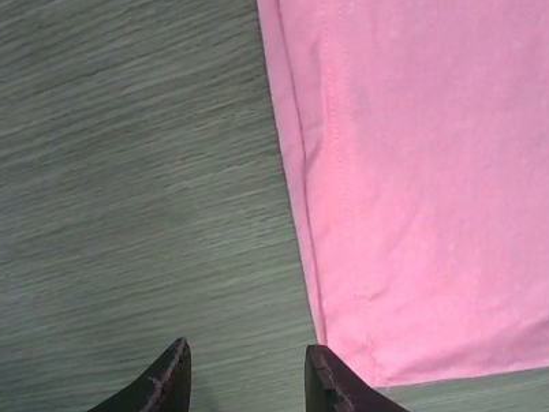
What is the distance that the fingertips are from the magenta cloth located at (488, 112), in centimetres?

approx. 13.8 centimetres

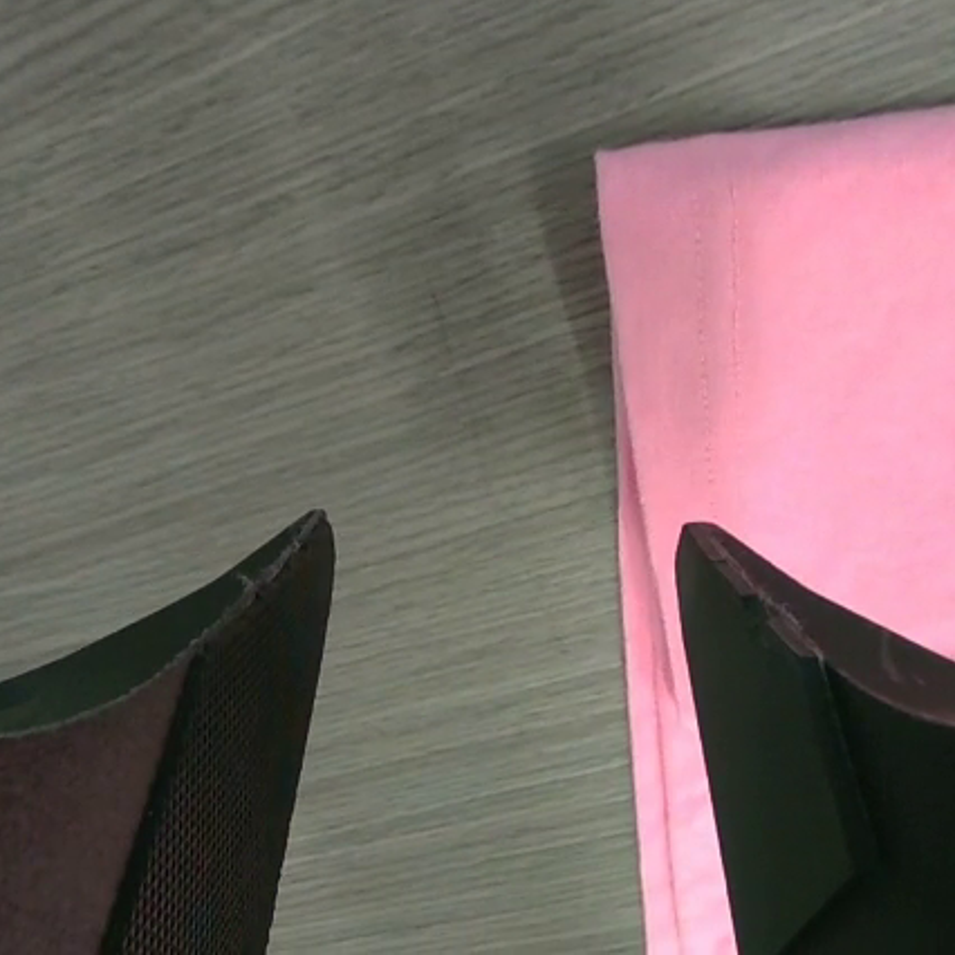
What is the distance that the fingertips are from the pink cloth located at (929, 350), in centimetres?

approx. 9.0 centimetres

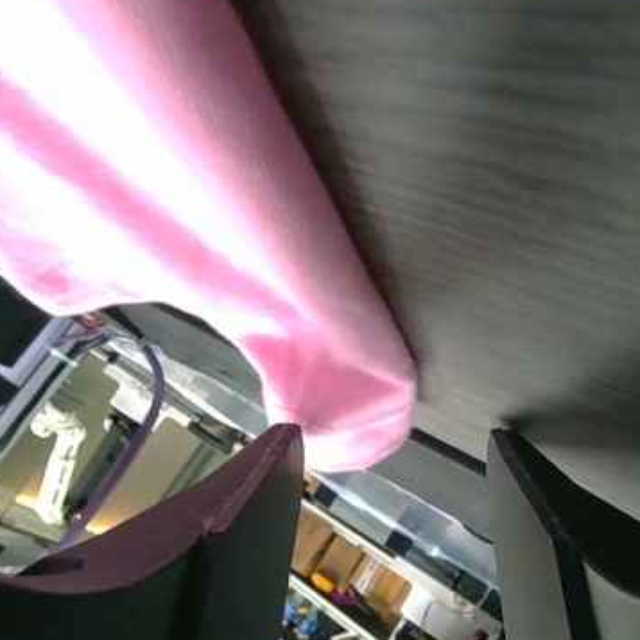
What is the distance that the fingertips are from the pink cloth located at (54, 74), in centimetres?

approx. 9.0 centimetres

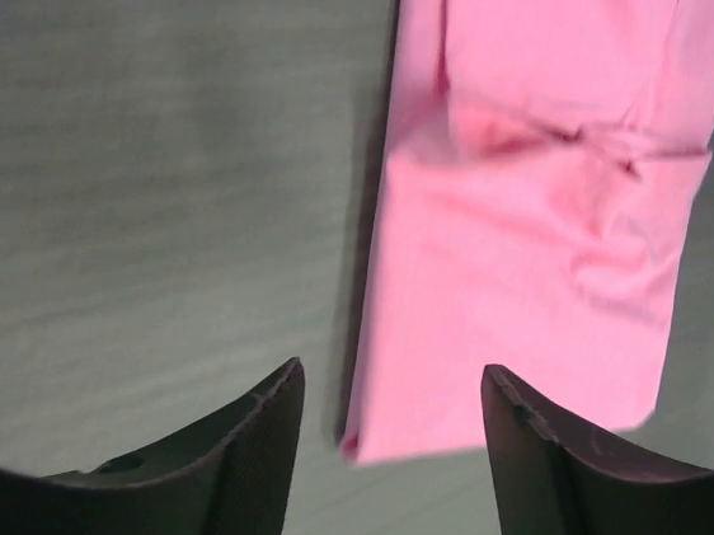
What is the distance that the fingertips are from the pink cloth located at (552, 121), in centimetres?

approx. 17.9 centimetres

